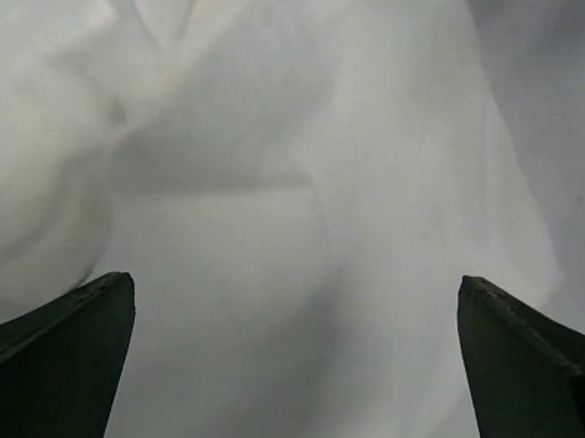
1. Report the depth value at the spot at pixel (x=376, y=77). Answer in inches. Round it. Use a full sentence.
The z-distance from the camera to the spot at pixel (x=376, y=77) is 9 in.
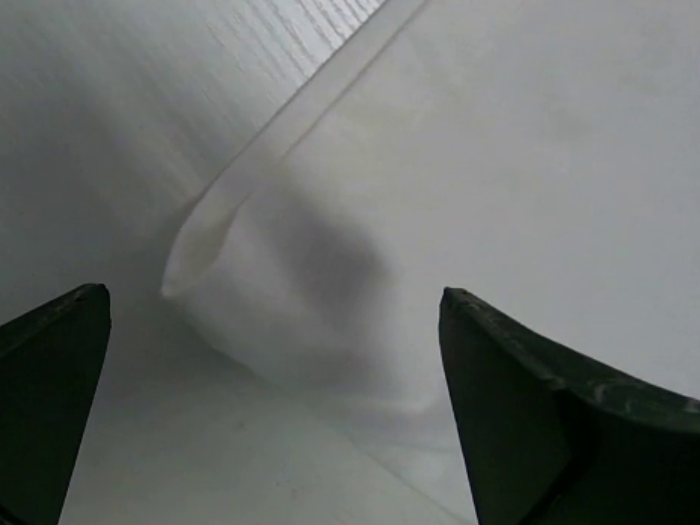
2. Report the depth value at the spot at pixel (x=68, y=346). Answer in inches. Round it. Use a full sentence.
The z-distance from the camera to the spot at pixel (x=68, y=346) is 5 in.
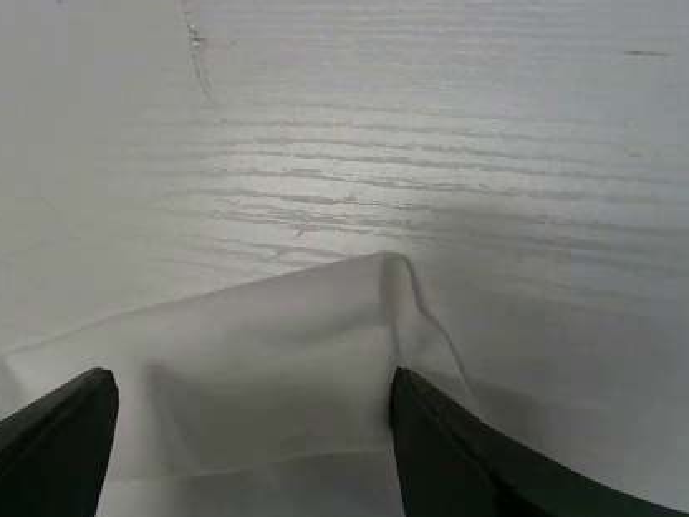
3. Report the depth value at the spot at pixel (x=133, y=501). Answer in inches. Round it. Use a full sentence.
The z-distance from the camera to the spot at pixel (x=133, y=501) is 7 in.
